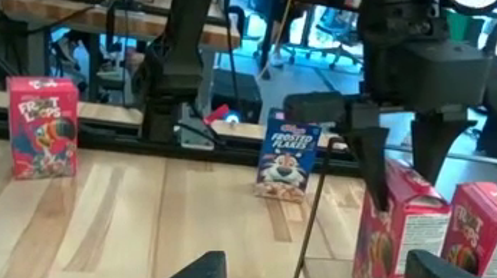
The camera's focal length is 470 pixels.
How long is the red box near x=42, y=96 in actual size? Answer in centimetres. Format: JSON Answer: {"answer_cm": 12.5}
